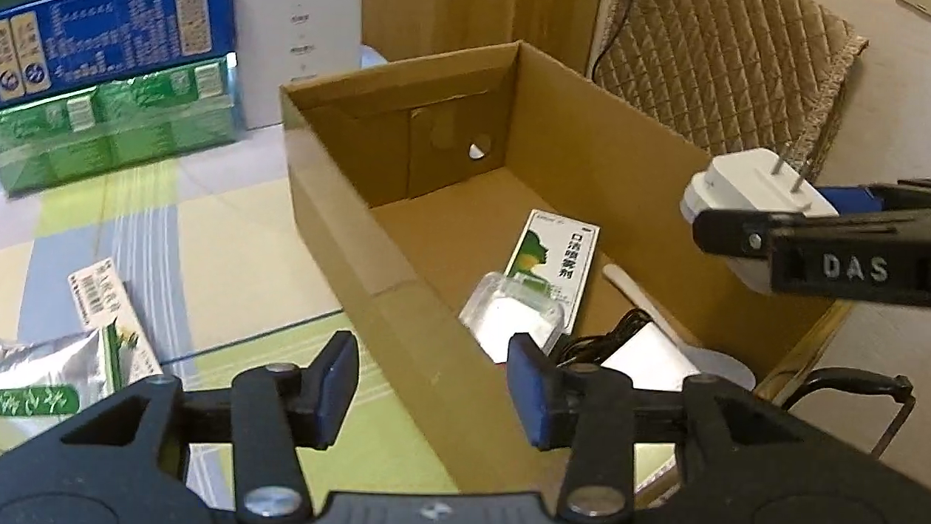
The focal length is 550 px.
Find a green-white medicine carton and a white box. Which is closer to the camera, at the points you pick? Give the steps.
Green-white medicine carton: at (554, 260), depth ≈ 38.6 cm
White box: at (299, 27), depth ≈ 52.2 cm
Depths: 38.6 < 52.2
Closer to the camera: green-white medicine carton
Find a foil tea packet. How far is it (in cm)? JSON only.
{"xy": [18, 389], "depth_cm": 24.8}
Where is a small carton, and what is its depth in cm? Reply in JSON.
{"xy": [100, 297], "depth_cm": 33.0}
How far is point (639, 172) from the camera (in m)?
0.381
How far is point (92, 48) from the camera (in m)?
0.416
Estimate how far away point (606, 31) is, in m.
0.864
